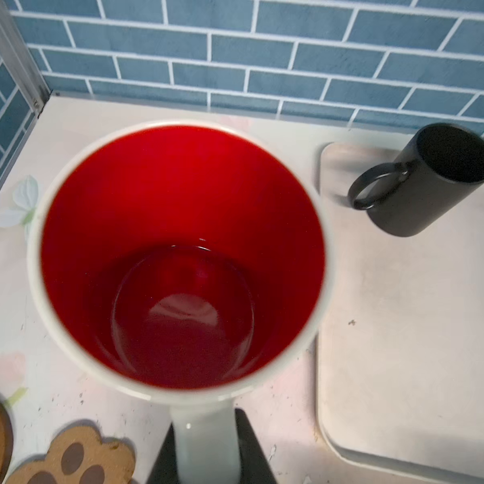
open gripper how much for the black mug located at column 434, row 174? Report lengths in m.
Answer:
I'd estimate 0.078 meters.
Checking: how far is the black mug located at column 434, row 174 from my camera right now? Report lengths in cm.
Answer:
Maybe 27.0 centimeters.
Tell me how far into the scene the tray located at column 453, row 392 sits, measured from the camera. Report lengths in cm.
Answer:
Depth: 28.1 centimeters.
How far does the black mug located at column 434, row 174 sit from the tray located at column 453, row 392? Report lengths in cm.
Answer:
Looks like 21.0 centimeters.
